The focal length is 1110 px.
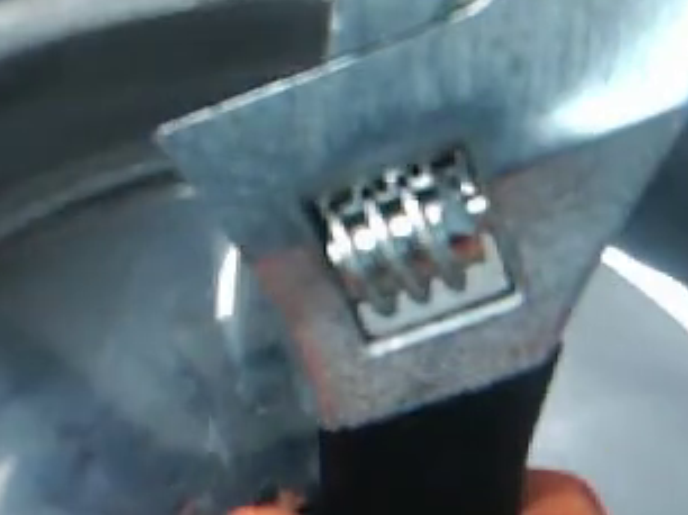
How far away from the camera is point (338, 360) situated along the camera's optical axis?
4.13 inches

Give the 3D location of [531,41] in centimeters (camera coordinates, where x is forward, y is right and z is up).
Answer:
(9.7, 1.7, 1.9)

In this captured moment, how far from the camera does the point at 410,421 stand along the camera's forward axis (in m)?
0.11

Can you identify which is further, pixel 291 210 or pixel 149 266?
pixel 149 266

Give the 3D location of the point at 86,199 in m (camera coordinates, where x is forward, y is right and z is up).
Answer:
(0.201, -0.045, 0.010)

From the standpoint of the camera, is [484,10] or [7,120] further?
[7,120]

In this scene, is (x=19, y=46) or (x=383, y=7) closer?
(x=383, y=7)

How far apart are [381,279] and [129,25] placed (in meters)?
0.10

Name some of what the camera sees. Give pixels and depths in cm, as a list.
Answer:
- adjustable wrench (448,219): 10.1 cm

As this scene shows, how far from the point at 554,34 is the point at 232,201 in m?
0.03

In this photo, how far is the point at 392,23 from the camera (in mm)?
99

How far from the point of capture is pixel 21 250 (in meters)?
0.20

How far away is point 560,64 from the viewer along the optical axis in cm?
9.8

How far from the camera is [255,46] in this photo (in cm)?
19.7

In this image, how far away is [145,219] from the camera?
0.20 meters

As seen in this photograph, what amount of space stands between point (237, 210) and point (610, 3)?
3.8 cm

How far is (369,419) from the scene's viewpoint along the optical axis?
10.6cm

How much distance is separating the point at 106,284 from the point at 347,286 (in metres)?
0.11
